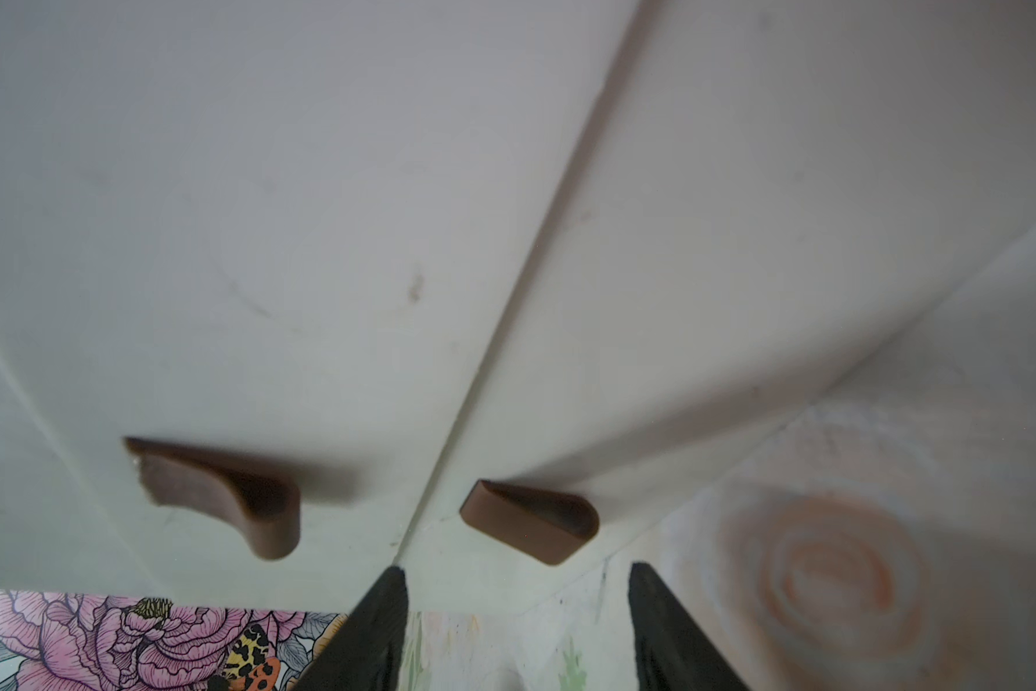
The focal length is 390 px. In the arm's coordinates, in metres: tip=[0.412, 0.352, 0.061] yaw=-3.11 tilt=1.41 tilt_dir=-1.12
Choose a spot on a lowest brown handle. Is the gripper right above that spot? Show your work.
Lowest brown handle: at (529, 527)
Where the gripper would land: (518, 580)
Gap right in the image ~ -0.003 m
Gap up in the image ~ 0.013 m
Image right, in the arm's axes = (cos(yaw), sin(yaw)) = (cos(-3.11), sin(-3.11)) = (-1.000, -0.032)
Image up, in the arm's axes = (-sin(yaw), cos(yaw)) = (0.032, -1.000)
Move = gap right * image right + gap up * image up = -0.003 * (-1.000, -0.032) + 0.013 * (0.032, -1.000) = (0.003, -0.013) m
Goal = tip + move = (0.412, 0.352) + (0.003, -0.013) = (0.415, 0.339) m
Length of the move = sqrt(0.003**2 + (-0.013)**2) = 0.013 m
Lined up (within 0.02 m)? 0.013 < 0.02, so yes
